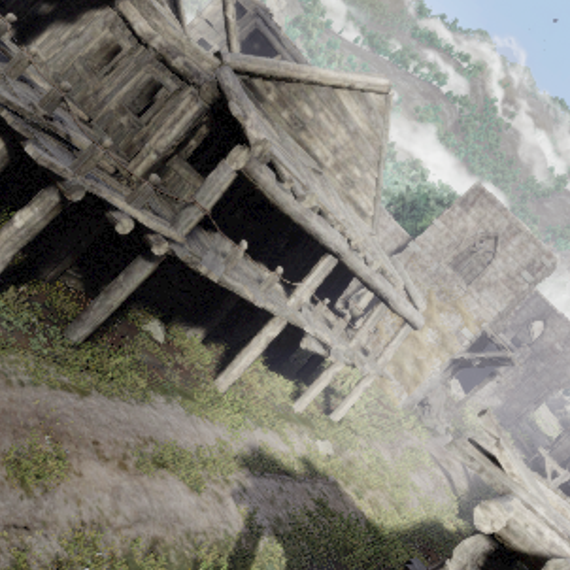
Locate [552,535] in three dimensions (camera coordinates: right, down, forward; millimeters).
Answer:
(2596, 2435, 5384)

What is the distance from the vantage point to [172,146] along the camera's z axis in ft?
45.1

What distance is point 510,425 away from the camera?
4987 centimetres

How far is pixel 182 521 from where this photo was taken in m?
10.1

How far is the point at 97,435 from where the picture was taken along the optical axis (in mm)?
10365

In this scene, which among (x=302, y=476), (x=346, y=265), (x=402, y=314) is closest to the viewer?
(x=302, y=476)

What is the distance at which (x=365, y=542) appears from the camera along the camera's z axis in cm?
1532

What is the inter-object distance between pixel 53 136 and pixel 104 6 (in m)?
6.15

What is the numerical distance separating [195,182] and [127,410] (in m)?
5.79

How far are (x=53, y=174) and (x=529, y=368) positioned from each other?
156 feet

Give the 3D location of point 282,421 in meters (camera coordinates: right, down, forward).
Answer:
(0.03, 4.02, 17.64)

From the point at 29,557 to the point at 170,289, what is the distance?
31.1 ft

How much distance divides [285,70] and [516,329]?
43.2m

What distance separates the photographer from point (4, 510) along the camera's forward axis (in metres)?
7.80

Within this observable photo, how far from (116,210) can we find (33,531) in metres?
5.54

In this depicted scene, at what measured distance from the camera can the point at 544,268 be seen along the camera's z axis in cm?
2891

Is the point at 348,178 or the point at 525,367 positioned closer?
the point at 348,178

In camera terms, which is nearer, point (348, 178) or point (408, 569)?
point (408, 569)

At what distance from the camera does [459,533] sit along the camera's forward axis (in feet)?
73.7

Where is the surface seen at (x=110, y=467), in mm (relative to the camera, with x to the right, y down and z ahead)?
(-2654, 2902, 9969)

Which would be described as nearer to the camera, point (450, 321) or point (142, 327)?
point (142, 327)

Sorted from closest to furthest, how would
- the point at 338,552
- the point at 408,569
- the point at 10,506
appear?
the point at 10,506, the point at 408,569, the point at 338,552

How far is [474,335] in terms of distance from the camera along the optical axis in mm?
29783
